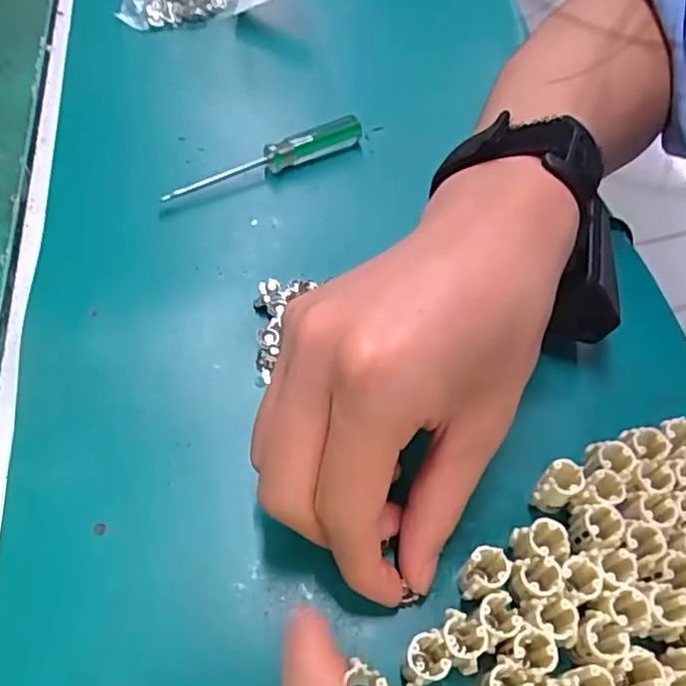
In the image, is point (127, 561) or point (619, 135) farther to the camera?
point (619, 135)

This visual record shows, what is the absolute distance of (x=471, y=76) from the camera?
57.4 centimetres

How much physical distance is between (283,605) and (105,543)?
7.0cm

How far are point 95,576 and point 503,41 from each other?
0.526 meters

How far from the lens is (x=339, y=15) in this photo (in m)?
0.496

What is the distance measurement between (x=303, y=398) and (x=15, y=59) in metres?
0.313

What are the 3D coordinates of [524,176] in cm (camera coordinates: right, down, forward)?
(6.8, -6.1, 23.9)

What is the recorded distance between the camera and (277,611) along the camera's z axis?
21.7 cm

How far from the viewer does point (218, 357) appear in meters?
0.272

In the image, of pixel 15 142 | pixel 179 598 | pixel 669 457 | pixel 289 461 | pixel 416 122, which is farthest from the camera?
pixel 416 122

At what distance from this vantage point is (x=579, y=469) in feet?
0.763

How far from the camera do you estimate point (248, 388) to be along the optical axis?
10.50 inches

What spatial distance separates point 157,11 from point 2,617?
14.17 inches

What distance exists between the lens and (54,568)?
0.217 meters

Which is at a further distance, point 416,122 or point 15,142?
point 416,122

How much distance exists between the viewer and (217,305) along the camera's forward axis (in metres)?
0.289

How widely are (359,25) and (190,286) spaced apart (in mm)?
316

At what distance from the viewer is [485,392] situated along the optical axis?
200mm

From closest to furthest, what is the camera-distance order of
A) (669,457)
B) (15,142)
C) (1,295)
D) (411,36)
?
1. (669,457)
2. (1,295)
3. (15,142)
4. (411,36)

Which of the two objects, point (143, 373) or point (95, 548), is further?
point (143, 373)

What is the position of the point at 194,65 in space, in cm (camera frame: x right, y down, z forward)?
(-9.5, -17.4, 41.6)

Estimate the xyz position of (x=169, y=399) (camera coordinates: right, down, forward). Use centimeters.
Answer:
(-7.3, 2.5, 25.9)

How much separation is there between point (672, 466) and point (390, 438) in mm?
131
